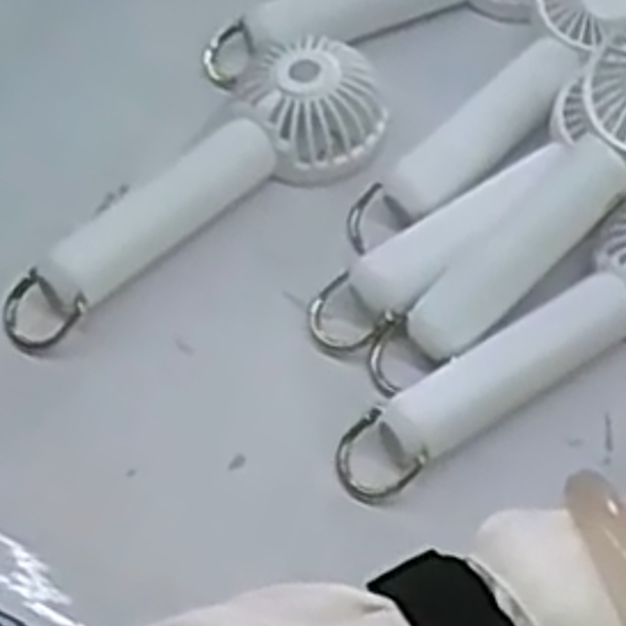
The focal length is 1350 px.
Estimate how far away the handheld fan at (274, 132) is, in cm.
49.5
